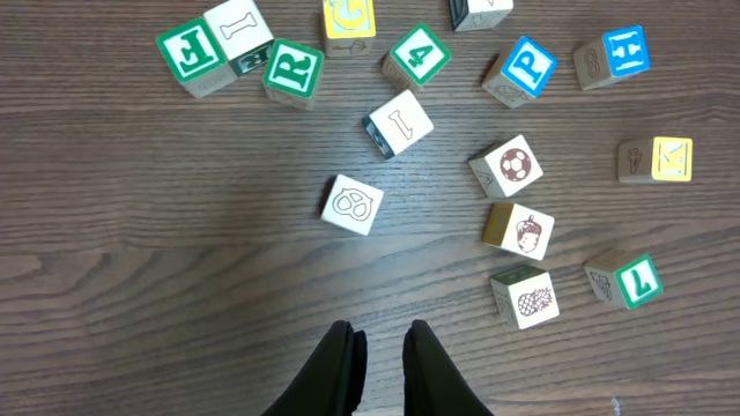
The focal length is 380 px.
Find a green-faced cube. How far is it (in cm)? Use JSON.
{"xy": [420, 56], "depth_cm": 22.9}
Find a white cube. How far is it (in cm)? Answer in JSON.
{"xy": [353, 203], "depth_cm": 22.5}
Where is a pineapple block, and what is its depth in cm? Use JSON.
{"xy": [523, 284], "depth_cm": 24.1}
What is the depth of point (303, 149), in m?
0.250
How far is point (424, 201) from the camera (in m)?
0.262
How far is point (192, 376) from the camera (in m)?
0.243
